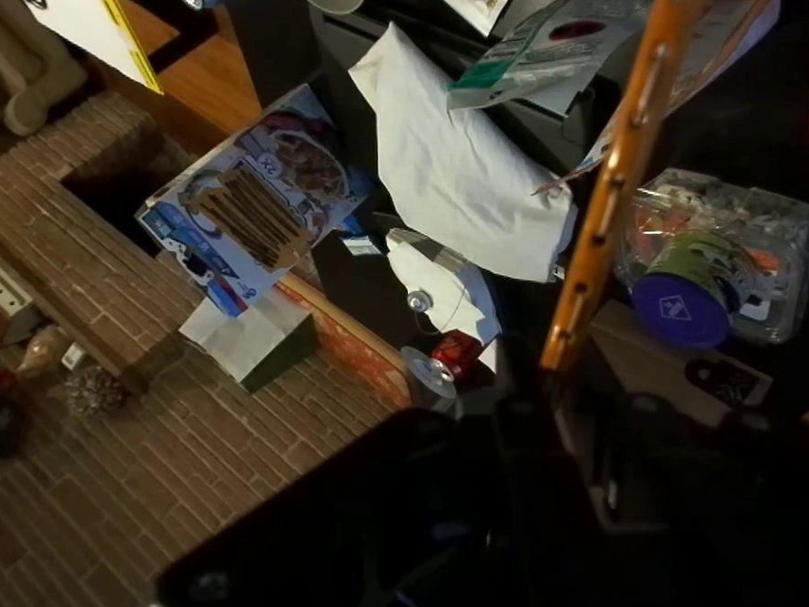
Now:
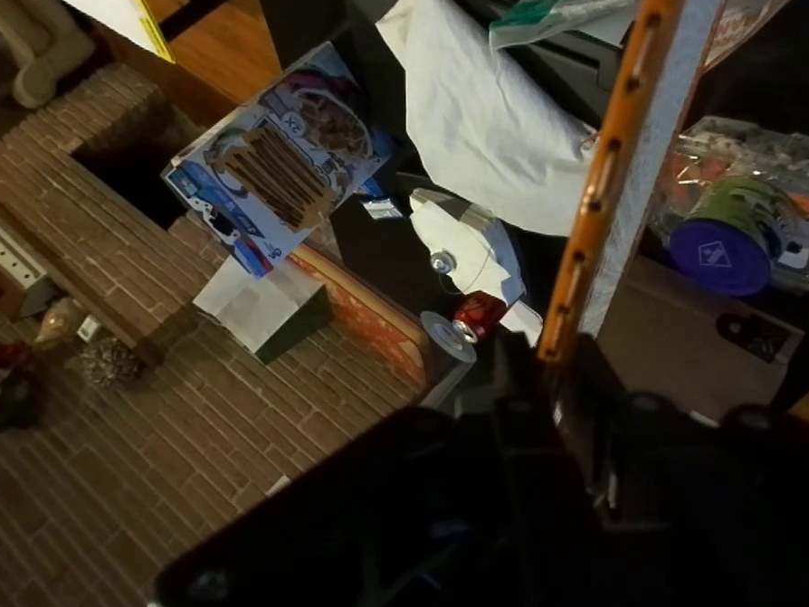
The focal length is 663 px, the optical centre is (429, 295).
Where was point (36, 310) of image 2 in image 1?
[21, 337]
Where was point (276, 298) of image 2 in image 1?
[262, 327]
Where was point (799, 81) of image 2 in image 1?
[755, 139]
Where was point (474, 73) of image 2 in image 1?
[443, 122]
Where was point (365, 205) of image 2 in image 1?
[344, 242]
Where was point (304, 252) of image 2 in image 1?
[291, 281]
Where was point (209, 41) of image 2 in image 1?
[200, 71]
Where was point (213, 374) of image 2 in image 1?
[198, 402]
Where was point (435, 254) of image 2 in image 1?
[412, 293]
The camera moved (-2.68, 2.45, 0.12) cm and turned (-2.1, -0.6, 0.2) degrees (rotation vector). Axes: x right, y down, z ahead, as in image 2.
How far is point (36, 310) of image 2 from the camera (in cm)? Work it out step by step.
In image 1: (21, 337)
Lens distortion: small
Corrected for the turn = (21, 337) rotated by (2.1, 0.6, -0.2) degrees = (31, 314)
Shift in x = 31 − 36 = -5 px, too small to triangulate
Depth by eye ≈ 331.7 cm
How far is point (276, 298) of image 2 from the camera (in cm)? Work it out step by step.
In image 1: (262, 327)
Lens distortion: small
Corrected for the turn = (262, 327) rotated by (2.1, 0.6, -0.2) degrees = (270, 303)
Shift in x = 270 − 276 = -6 px, too small to triangulate
Depth by eye ≈ 308.1 cm
